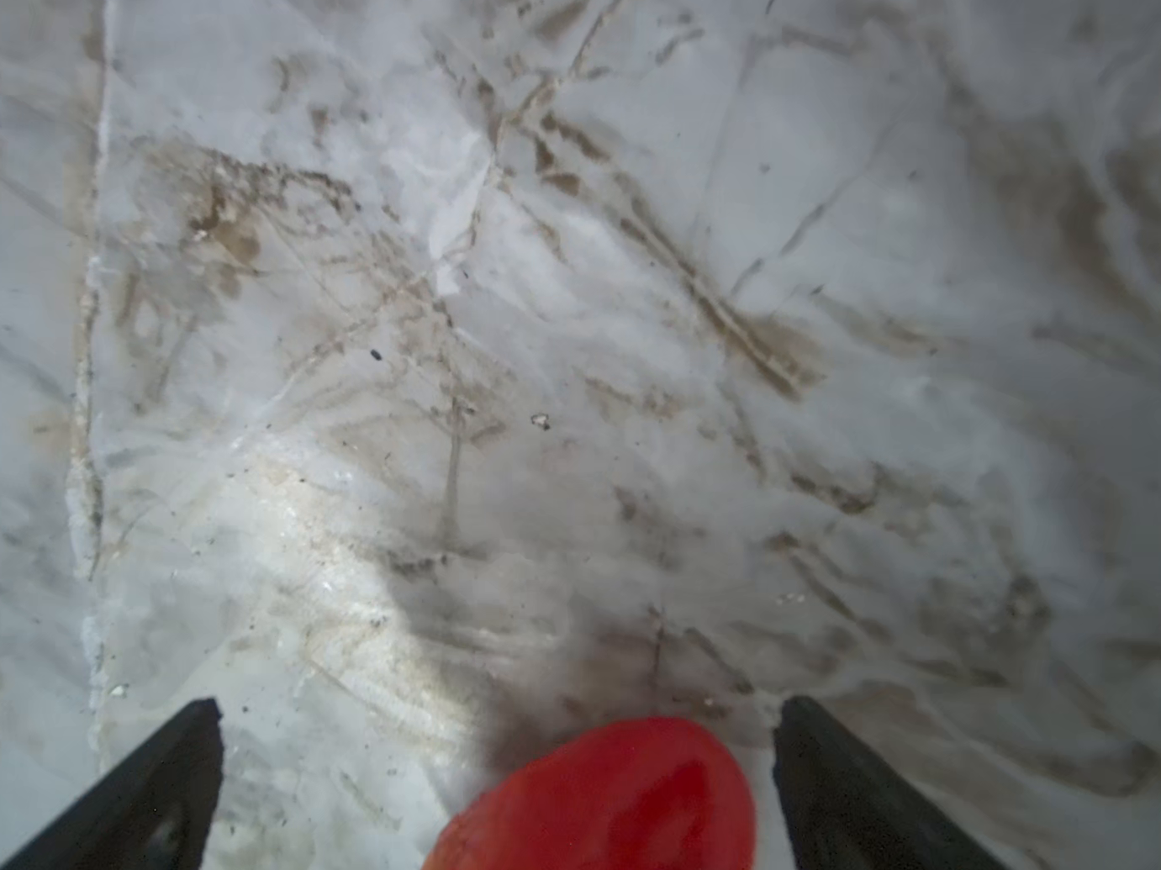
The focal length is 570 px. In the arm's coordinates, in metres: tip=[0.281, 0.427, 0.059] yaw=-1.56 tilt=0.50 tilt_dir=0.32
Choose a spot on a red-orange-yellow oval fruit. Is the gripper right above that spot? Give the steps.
Red-orange-yellow oval fruit: at (616, 825)
Where the gripper would land: (522, 641)
Gap right in the picture ≈ 0.020 m
Gap up in the picture ≈ -0.019 m
Picture right, in the arm's axes = (cos(yaw), sin(yaw)) = (cos(-1.56), sin(-1.56)) = (0.011, -1.000)
Picture up, in the arm's axes = (-sin(yaw), cos(yaw)) = (1.000, 0.011)
Move = gap right × picture right + gap up × picture up = 0.020 × (0.011, -1.000) + (-0.019) × (1.000, 0.011) = (-0.019, -0.020) m
New position = tip + move = (0.281, 0.427) + (-0.019, -0.020) = (0.262, 0.407) m
Distance to move = √((-0.019)² + (-0.020)²) = 0.028 m
Lined up (within 0.02 m)? 0.028 ≥ 0.02, so no
